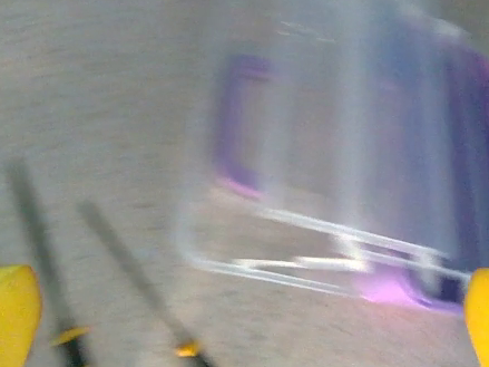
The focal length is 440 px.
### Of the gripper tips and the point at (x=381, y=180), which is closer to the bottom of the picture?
The gripper tips

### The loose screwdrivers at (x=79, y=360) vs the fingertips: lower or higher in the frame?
Lower

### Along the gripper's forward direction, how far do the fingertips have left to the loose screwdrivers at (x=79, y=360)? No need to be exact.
Approximately 10 cm

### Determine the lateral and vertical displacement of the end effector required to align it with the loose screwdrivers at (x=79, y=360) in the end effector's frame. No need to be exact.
Left 10 cm / down 16 cm

